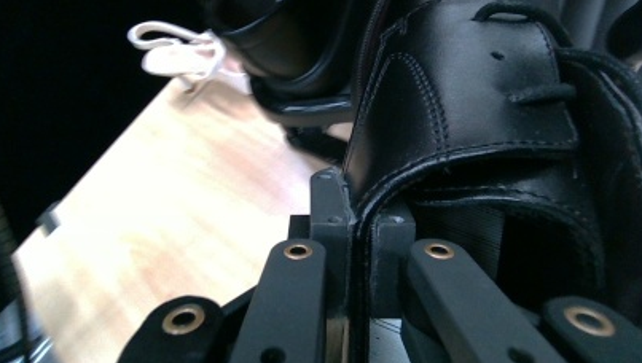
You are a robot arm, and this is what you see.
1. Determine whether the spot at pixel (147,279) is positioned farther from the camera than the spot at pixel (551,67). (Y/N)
Y
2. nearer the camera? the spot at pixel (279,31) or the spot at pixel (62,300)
the spot at pixel (279,31)
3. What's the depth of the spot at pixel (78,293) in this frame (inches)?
15.9 in
